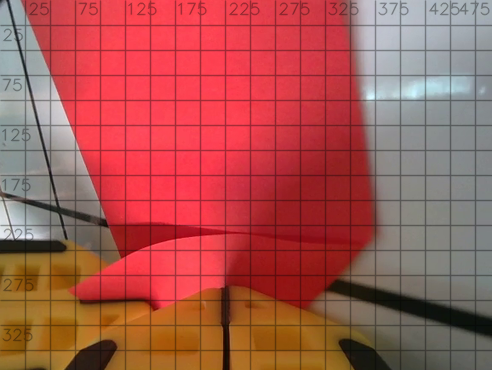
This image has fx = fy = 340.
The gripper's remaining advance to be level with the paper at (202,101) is 1.2 cm.
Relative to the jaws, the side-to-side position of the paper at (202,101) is 0.6 cm to the left.
